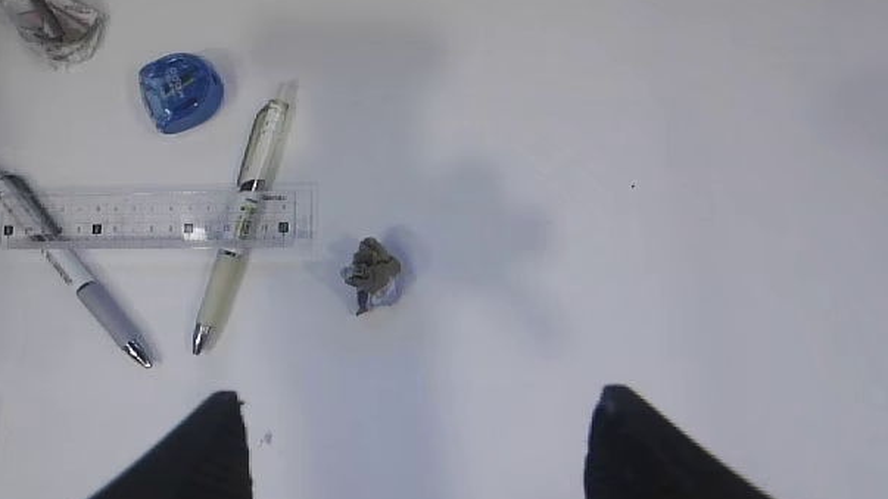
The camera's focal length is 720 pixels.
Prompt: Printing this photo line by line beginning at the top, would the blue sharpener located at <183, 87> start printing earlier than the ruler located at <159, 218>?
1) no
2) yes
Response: 2) yes

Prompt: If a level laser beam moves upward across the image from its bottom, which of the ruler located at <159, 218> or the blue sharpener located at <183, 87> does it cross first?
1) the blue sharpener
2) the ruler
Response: 2) the ruler

